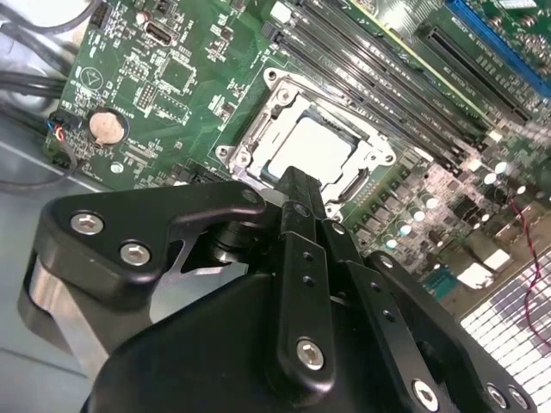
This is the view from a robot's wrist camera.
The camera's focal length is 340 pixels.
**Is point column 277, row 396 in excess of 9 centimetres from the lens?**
no

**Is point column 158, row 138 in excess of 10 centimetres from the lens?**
yes

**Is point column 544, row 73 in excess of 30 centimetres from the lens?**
no

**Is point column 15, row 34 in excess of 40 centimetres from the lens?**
no

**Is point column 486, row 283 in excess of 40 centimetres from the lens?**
no

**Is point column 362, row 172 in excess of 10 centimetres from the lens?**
yes

